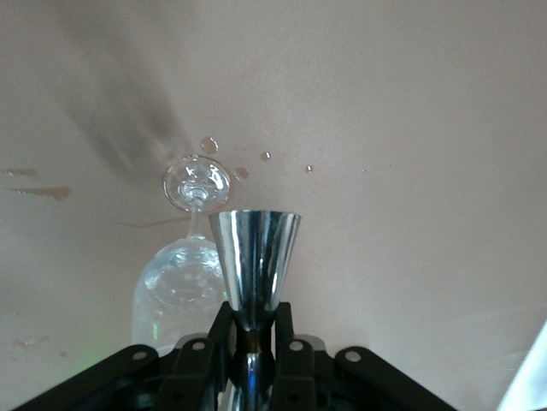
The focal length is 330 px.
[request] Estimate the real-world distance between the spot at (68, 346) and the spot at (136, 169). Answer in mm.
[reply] Roughly 341 millimeters.
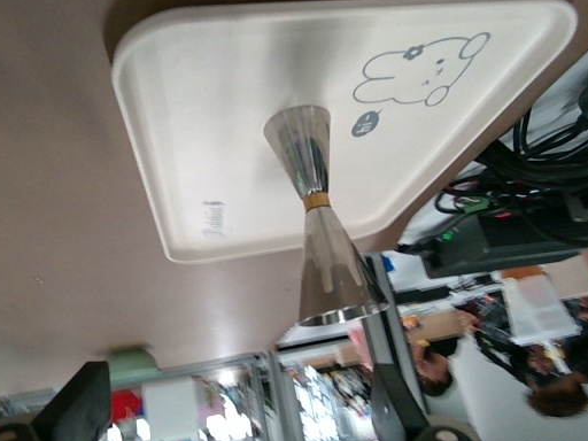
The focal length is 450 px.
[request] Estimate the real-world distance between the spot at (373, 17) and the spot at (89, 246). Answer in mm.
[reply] Roughly 303 millimeters.
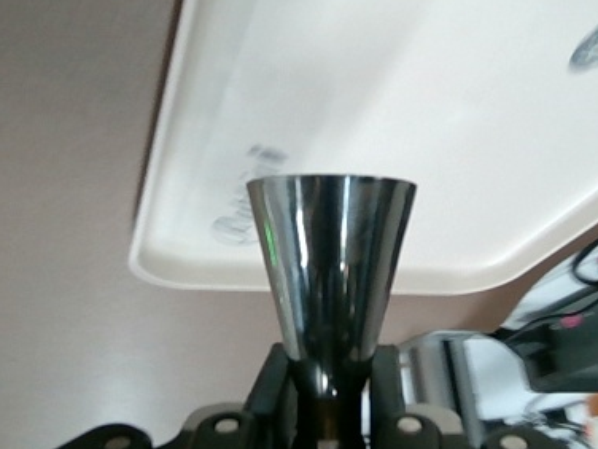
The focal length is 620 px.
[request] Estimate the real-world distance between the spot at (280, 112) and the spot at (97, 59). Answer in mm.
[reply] Roughly 64 millimeters.
